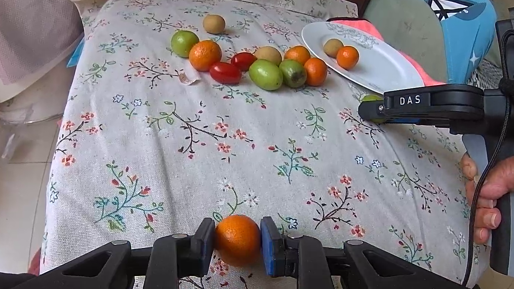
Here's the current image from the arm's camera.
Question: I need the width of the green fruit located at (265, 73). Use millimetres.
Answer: 35

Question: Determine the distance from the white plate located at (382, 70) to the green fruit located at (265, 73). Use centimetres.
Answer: 22.5

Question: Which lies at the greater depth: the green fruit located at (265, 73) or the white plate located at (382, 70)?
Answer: white plate

